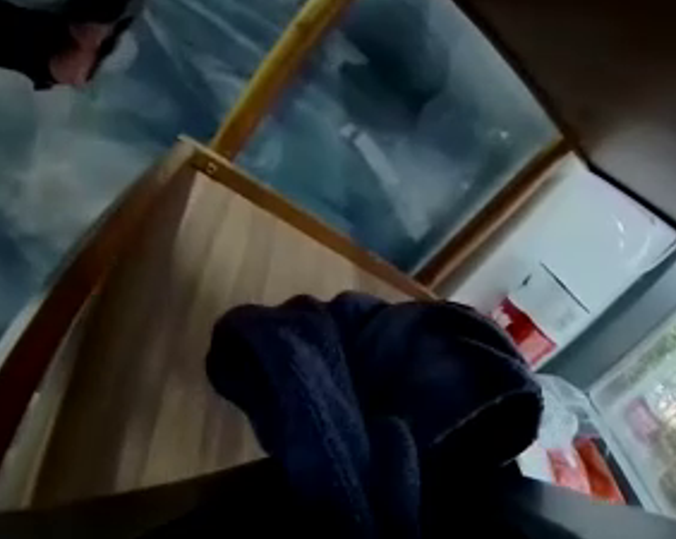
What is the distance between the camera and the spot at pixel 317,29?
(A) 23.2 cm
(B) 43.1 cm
(A)
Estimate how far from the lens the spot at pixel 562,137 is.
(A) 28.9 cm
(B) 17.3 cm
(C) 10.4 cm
(A)
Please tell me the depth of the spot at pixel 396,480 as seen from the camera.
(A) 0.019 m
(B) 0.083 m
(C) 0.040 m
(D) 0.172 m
(B)
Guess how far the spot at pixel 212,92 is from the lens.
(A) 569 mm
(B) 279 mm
(B)
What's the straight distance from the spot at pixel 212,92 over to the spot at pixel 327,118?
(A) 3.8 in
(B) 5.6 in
(A)
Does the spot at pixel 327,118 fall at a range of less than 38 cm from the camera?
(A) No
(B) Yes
(B)
